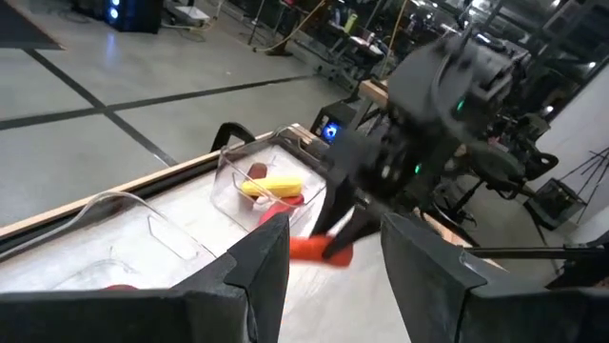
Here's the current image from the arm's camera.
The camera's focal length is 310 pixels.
Pixel (145,70) lies at roughly 2.7m from the camera.
In camera coordinates, pixel (491,237) has a depth of 3.1m.
From where the picture was taken, pixel (113,60) is about 2.6m away.
Pixel (586,53) sits 4.1m from the camera.
Pixel (583,19) sits 4.0m from the camera.
Pixel (263,45) is at a depth of 4.8m.
